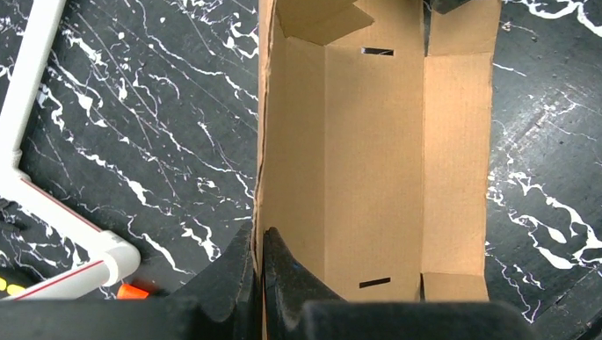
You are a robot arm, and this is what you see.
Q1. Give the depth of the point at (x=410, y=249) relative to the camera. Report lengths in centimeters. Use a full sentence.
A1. The point at (x=410, y=249) has a depth from the camera of 31.0 centimeters.

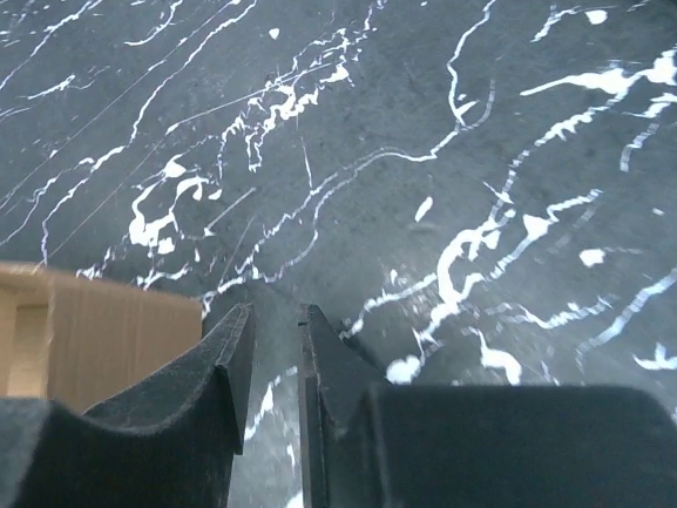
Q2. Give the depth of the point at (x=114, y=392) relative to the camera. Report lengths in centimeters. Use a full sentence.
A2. The point at (x=114, y=392) has a depth from the camera of 15.7 centimeters.

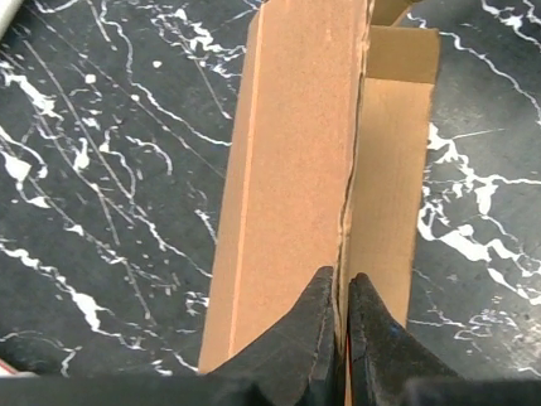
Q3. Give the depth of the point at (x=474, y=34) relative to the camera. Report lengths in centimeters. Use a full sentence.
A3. The point at (x=474, y=34) has a depth from the camera of 32.5 centimeters.

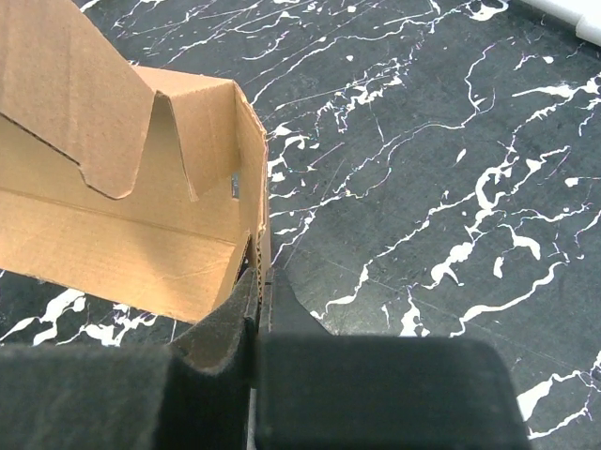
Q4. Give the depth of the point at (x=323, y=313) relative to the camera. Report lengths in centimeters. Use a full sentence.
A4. The point at (x=323, y=313) has a depth from the camera of 20.8 centimeters.

